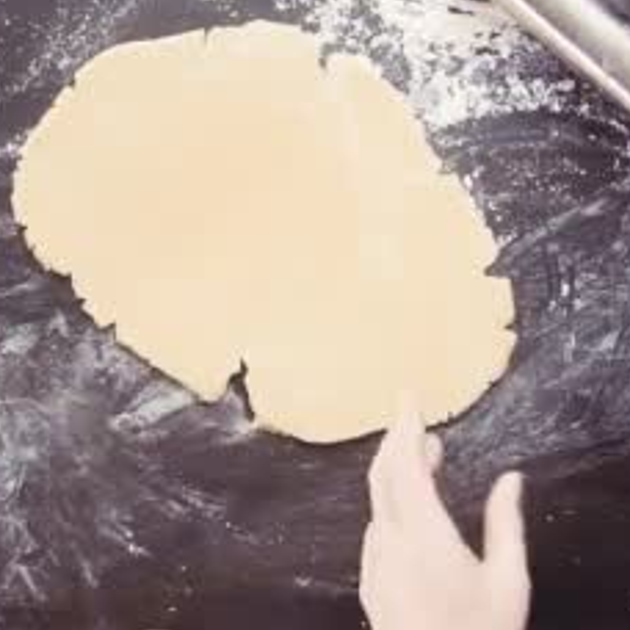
the spot at pixel (302, 418) z-depth: 4 feet
the rolled out dough at (266, 227) depth value: 4 feet
estimated 3D distance, the spot at pixel (545, 252) to the spot at pixel (87, 490): 1 foot
distance from camera to the spot at pixel (87, 490): 4 feet
estimated depth of the spot at pixel (545, 252): 4 feet
the spot at pixel (258, 413) distance from lens: 4 feet
